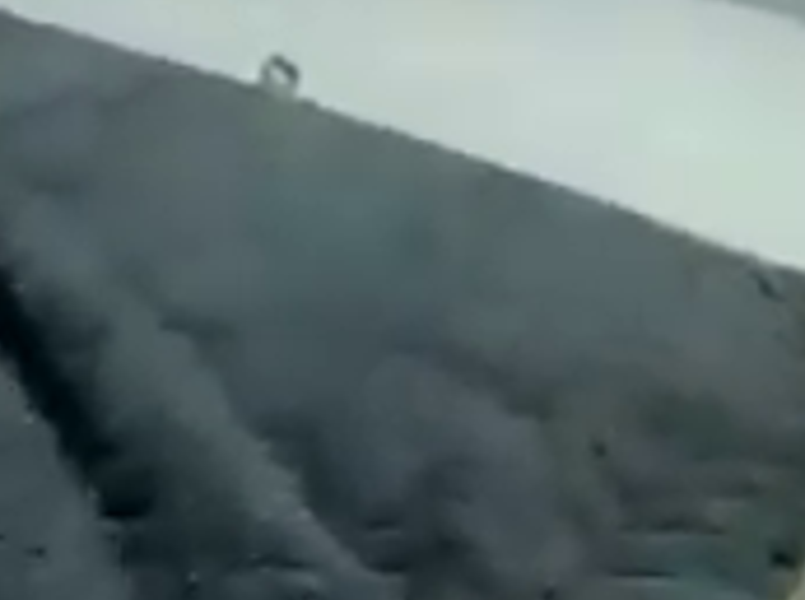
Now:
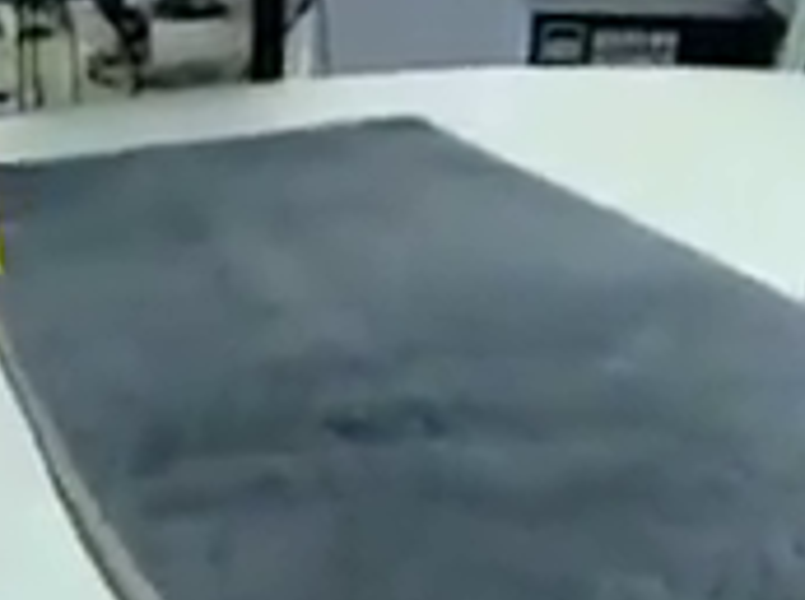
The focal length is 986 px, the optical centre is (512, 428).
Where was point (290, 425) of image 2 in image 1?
out of view
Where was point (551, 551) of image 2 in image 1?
out of view
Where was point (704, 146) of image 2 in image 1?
out of view
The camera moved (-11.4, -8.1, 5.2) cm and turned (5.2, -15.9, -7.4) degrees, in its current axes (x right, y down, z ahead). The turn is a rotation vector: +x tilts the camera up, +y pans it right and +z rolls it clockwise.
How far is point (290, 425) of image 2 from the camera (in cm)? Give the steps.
In image 1: out of view, so can't triangulate
Depth ≈ 32.0 cm
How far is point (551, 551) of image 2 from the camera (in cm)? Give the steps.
In image 1: out of view, so can't triangulate
Depth ≈ 27.3 cm
